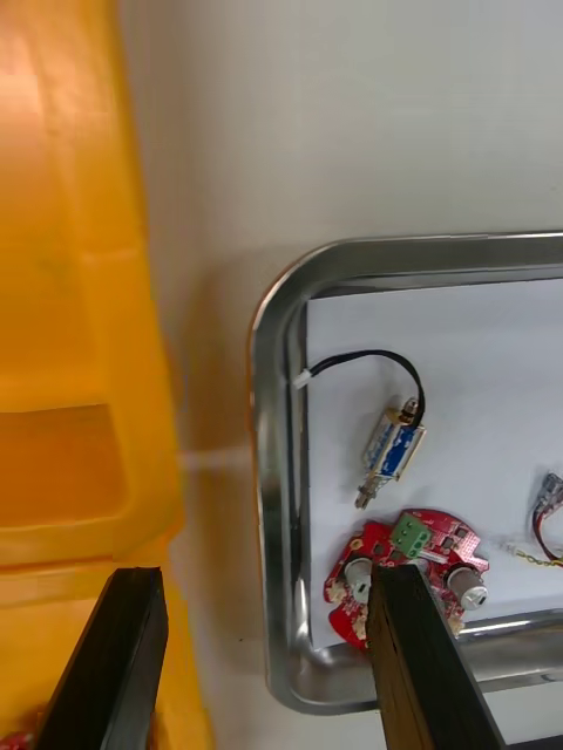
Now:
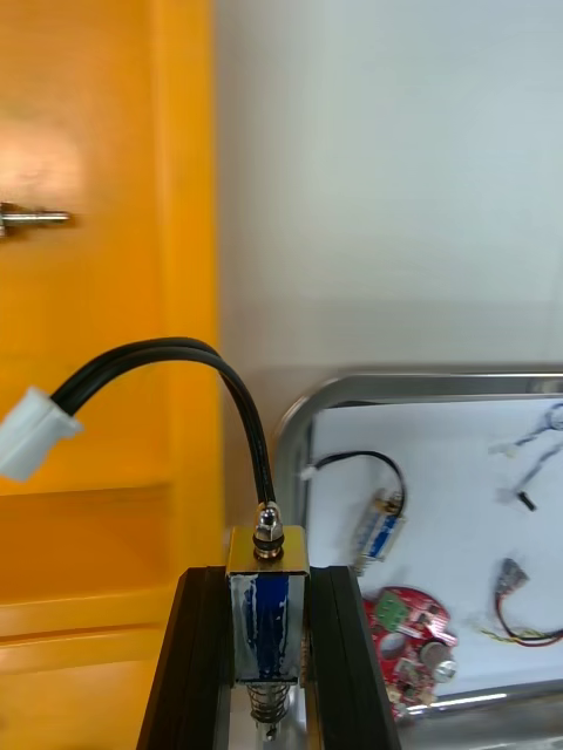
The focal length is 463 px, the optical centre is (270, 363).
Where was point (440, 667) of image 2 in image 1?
[468, 593]
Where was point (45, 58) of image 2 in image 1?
out of view
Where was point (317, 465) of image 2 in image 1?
[313, 370]
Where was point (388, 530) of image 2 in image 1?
[403, 443]
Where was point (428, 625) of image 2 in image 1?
[455, 549]
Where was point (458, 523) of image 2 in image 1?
[489, 434]
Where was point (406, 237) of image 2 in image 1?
[415, 55]
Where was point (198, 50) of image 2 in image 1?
out of view
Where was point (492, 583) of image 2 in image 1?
[530, 501]
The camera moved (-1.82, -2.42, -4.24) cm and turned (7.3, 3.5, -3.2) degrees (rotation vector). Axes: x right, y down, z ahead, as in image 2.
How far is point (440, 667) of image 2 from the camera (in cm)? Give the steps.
Same point in image 1: (468, 593)
Lens distortion: small
Corrected for the turn = (468, 593) rotated by (-7.3, -3.5, 3.2) degrees = (434, 676)
Shift in y = 676 - 667 = 9 px, too small to triangulate
Depth by eye ~ 26.8 cm
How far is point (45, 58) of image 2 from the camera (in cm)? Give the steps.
Same point in image 1: out of view, so can't triangulate
Depth by eye ~ 17.3 cm
